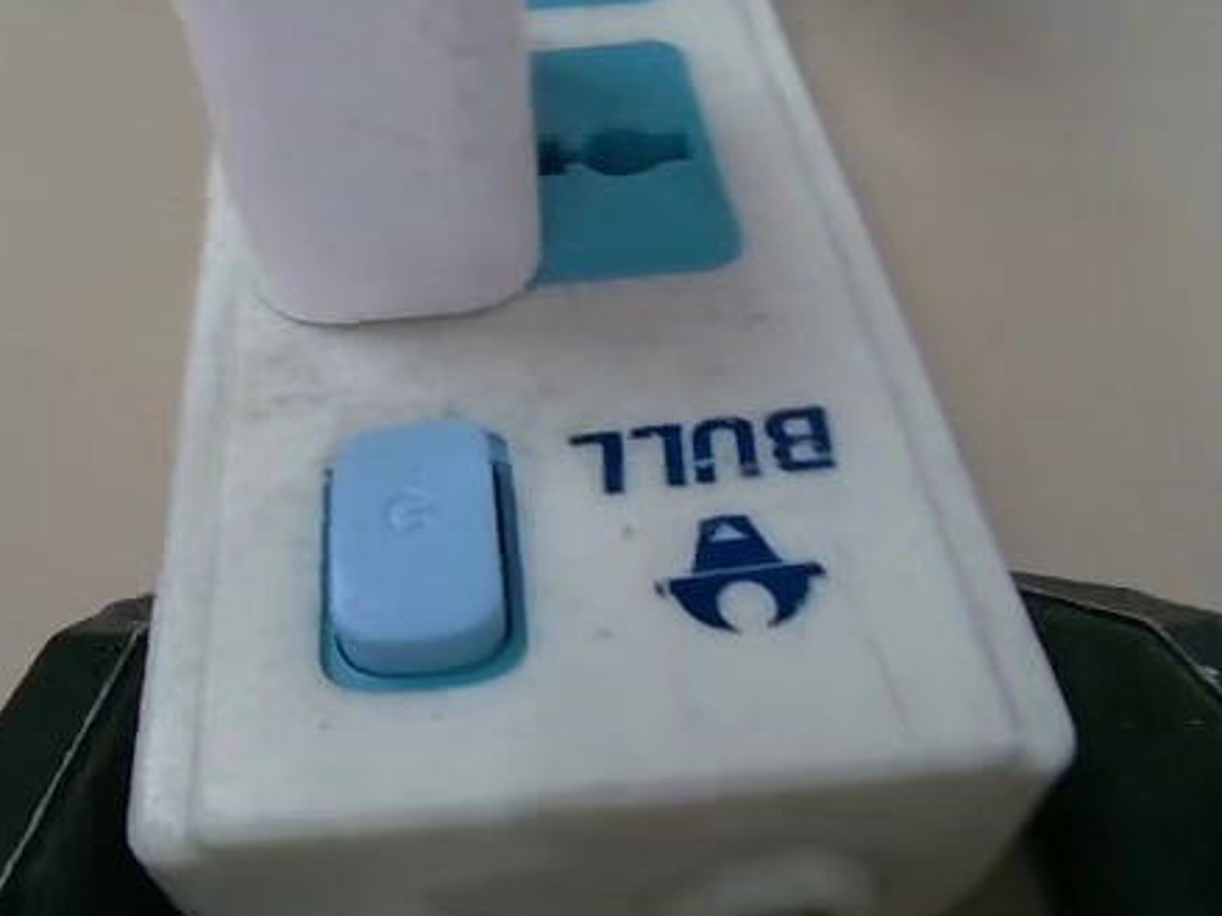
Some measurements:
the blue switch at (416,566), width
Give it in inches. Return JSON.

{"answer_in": 0.4}

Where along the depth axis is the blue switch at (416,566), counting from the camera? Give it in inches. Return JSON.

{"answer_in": 2.7}

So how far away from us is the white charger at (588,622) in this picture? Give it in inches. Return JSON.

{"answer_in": 2.7}

